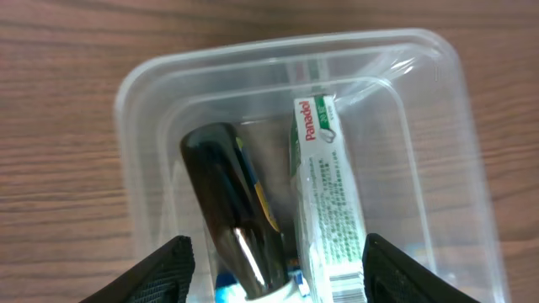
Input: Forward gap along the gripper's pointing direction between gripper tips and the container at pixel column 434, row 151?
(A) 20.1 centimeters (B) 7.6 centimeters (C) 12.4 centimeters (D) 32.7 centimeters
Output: C
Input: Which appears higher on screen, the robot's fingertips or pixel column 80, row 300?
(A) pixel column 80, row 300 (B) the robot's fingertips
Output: B
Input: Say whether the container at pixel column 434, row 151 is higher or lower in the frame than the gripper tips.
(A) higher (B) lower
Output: A
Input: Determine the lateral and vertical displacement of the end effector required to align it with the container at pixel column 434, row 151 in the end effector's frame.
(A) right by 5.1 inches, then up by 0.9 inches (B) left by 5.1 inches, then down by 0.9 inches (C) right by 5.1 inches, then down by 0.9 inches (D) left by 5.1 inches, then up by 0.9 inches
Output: C
